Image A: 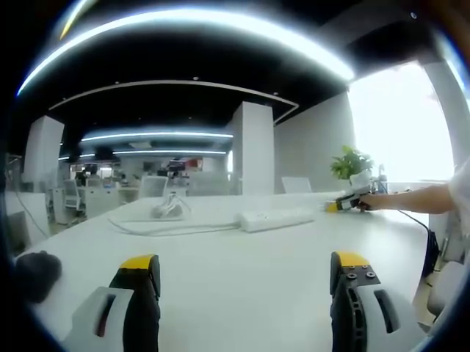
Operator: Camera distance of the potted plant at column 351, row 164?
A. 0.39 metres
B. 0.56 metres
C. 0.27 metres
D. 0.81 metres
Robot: D
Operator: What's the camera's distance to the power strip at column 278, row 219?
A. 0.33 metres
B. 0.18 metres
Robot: A
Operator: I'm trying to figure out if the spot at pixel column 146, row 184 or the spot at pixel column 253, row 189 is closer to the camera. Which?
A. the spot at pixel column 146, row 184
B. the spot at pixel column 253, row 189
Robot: A
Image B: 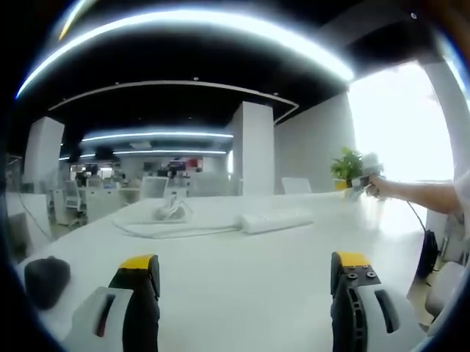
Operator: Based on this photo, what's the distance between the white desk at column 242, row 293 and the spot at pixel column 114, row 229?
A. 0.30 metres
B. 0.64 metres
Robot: A
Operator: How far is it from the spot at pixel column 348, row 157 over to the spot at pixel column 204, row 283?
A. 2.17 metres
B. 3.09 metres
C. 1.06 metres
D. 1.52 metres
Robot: C
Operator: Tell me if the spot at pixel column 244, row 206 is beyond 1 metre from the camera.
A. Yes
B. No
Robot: B
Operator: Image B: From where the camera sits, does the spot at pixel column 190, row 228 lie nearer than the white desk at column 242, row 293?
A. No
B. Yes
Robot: A
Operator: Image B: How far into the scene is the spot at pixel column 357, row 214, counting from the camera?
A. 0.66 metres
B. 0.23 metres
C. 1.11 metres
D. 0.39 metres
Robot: D
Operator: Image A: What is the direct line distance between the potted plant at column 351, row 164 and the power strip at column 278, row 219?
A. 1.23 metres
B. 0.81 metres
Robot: B
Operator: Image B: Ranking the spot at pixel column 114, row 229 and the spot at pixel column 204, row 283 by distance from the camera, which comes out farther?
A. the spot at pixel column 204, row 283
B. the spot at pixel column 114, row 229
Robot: B
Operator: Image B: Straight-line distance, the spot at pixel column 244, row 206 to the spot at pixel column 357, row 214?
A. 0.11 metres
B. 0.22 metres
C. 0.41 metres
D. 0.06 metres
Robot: C
